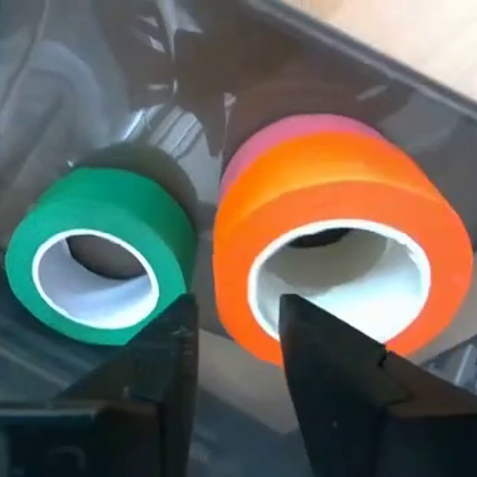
Assuming the lens faces south, is the orange roll near <331, 180> west or east of the green tape roll near <107, 204>? west
If someone behind the camera can't find the orange roll near <331, 180>, should I say check to the right or left of the green tape roll near <107, 204>? right
